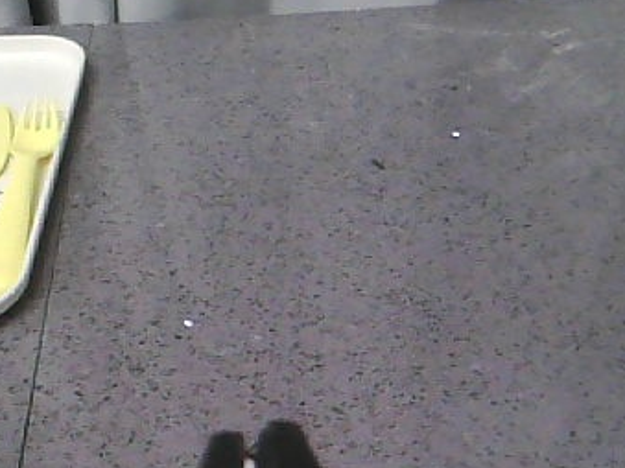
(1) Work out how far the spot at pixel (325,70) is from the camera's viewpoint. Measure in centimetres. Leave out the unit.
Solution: 57.8
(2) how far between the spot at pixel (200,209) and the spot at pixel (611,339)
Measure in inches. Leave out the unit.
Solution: 8.0
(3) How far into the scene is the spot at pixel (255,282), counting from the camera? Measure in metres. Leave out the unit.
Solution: 0.419
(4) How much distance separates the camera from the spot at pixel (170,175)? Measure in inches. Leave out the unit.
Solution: 19.1
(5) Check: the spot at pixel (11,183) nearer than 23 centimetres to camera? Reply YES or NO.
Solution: NO.
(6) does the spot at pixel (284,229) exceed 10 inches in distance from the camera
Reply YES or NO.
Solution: YES.
